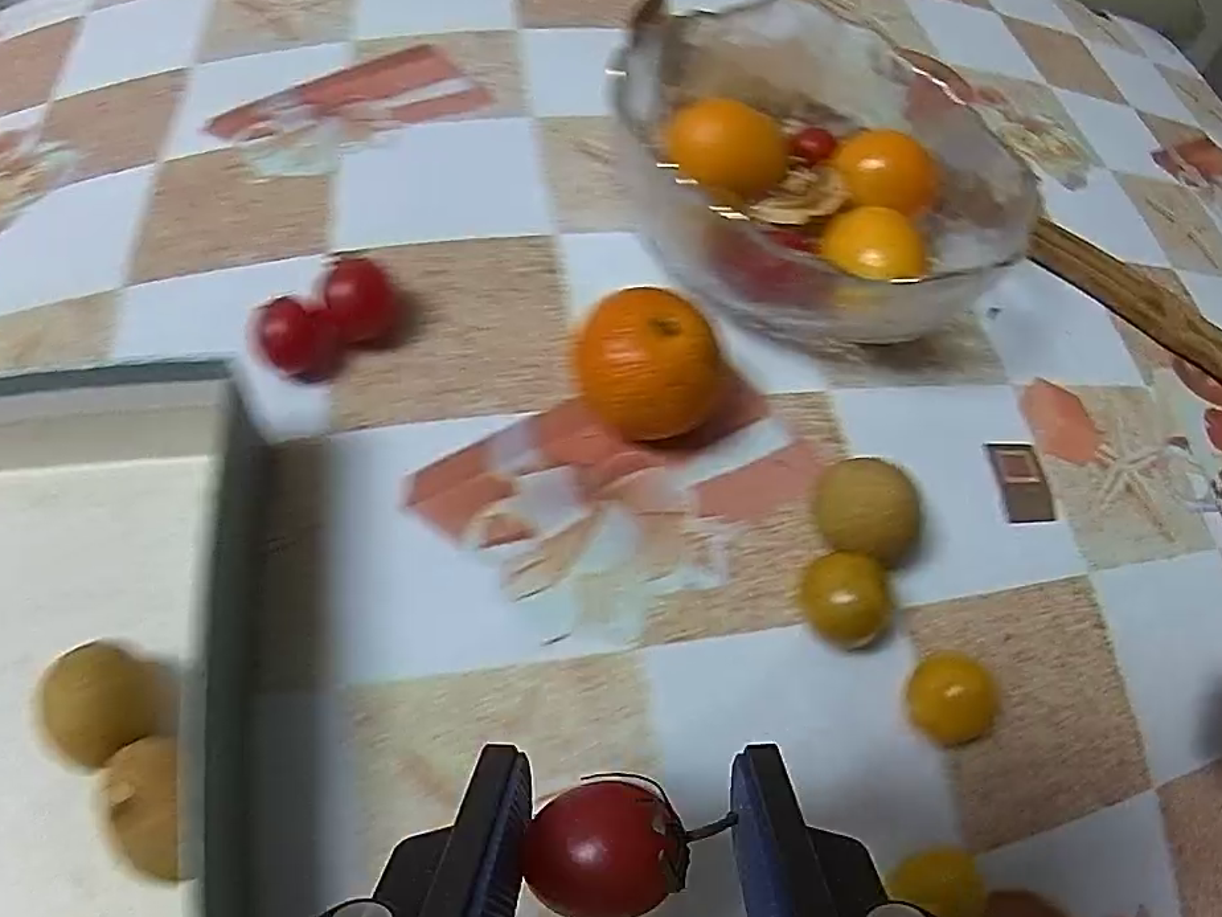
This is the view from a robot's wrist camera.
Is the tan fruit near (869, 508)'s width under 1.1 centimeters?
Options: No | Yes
No
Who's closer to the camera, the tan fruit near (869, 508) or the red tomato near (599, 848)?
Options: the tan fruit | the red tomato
the red tomato
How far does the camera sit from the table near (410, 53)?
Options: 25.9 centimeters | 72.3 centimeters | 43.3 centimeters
25.9 centimeters
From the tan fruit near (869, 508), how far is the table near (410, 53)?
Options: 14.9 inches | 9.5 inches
9.5 inches
